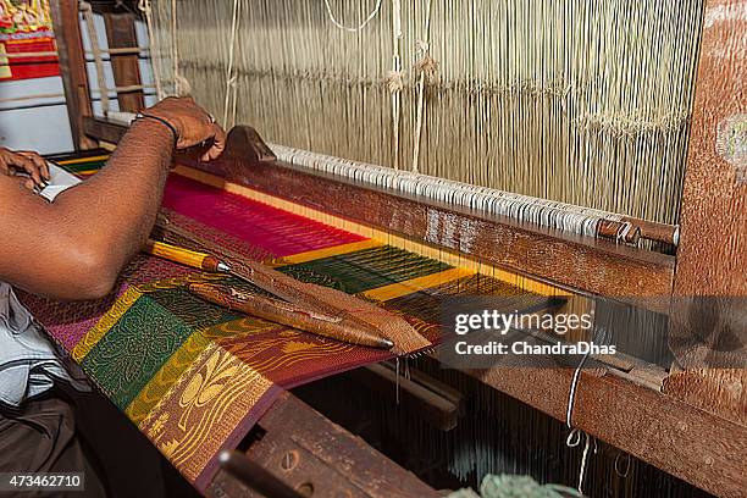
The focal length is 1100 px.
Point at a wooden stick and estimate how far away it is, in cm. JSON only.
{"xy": [291, 315], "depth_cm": 190.2}
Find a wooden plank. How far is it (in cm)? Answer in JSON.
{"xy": [448, 222], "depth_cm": 208.9}
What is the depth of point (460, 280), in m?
2.118
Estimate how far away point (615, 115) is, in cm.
194.9
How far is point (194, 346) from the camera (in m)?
1.875
